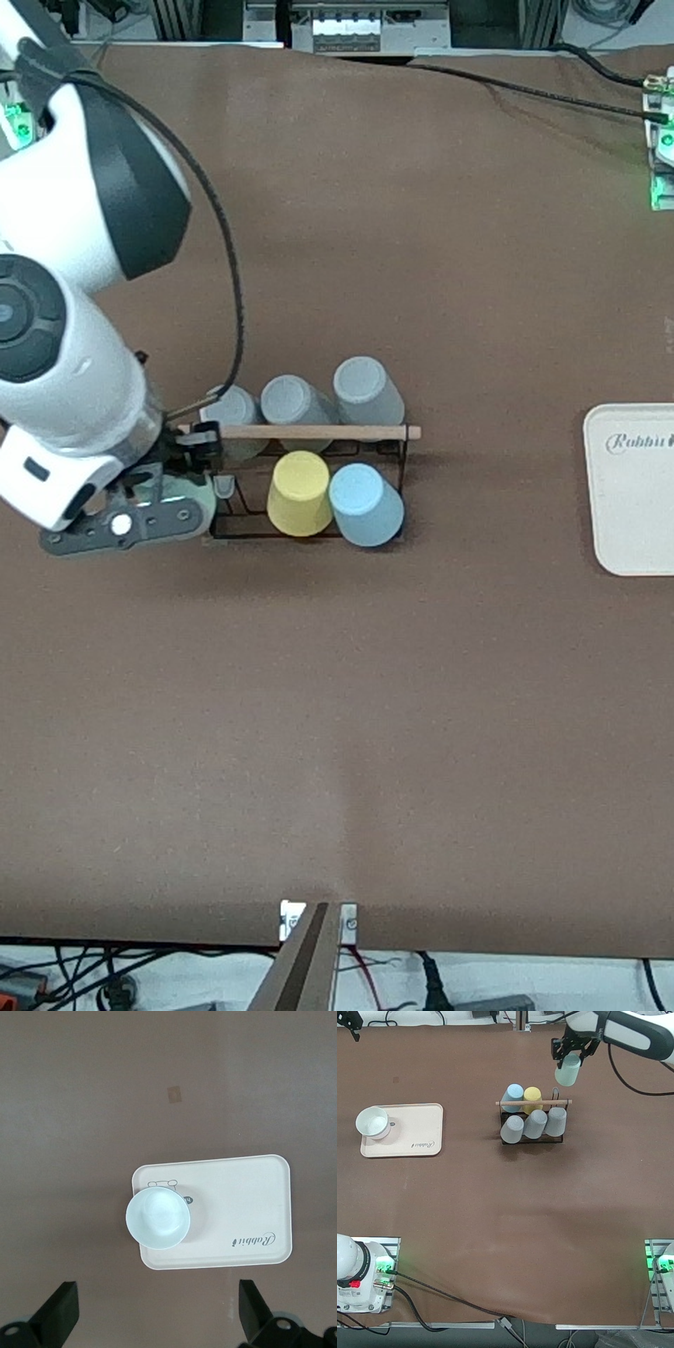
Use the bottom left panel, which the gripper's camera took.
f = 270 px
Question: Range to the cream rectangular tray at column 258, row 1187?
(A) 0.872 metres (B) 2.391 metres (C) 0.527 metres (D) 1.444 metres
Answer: C

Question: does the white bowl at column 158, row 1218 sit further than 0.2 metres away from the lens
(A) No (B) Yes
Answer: B

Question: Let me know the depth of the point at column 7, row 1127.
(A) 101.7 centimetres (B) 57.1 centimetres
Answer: B

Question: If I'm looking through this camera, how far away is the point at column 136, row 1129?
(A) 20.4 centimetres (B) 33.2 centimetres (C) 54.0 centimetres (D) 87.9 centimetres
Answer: C

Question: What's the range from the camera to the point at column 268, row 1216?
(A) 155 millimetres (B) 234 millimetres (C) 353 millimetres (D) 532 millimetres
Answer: D

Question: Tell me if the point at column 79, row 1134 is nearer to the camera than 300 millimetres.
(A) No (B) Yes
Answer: A

